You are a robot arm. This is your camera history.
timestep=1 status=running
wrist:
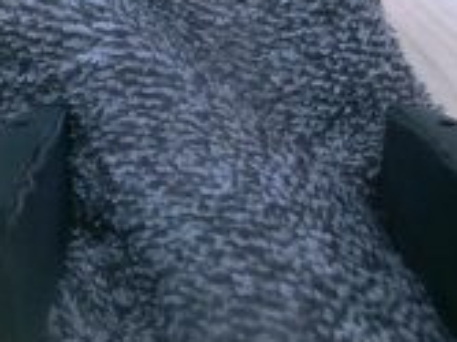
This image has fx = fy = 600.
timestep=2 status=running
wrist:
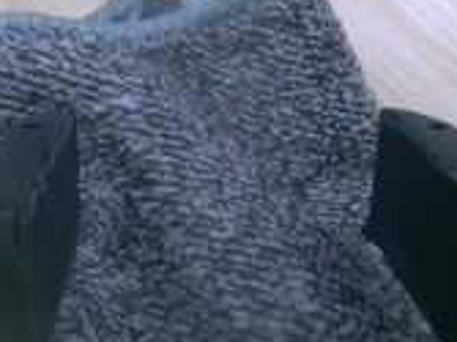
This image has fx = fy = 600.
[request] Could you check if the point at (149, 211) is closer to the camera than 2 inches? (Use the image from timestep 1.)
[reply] no
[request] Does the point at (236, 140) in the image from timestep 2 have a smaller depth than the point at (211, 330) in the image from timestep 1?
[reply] no
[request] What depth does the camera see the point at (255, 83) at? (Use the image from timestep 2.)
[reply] 4.5 inches
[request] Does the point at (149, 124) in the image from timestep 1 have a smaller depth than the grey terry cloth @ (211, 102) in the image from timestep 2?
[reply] yes
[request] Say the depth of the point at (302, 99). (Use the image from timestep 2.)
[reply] 4.6 inches
